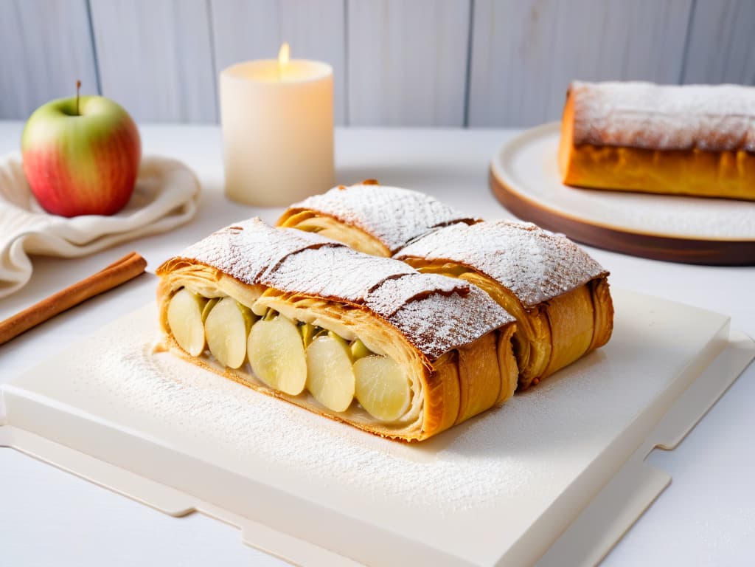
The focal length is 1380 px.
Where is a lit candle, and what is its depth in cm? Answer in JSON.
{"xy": [277, 129], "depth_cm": 88.8}
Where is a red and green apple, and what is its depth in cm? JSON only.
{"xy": [82, 156], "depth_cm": 84.9}
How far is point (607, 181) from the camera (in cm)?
90.6
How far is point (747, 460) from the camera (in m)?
0.624
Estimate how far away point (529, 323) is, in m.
0.644
